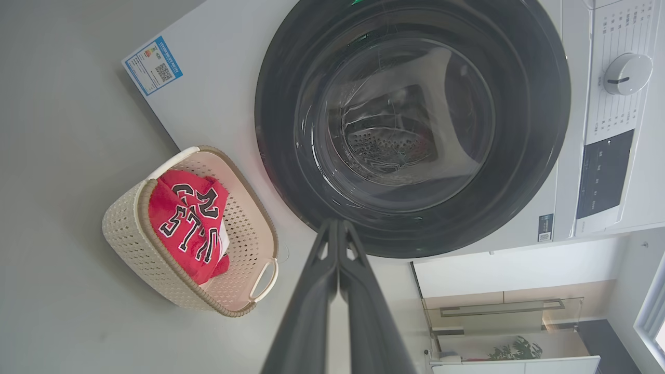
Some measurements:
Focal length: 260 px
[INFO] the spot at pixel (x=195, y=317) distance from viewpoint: 0.485 metres
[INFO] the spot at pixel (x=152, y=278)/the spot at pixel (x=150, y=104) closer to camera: the spot at pixel (x=152, y=278)
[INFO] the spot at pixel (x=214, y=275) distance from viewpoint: 0.482 metres
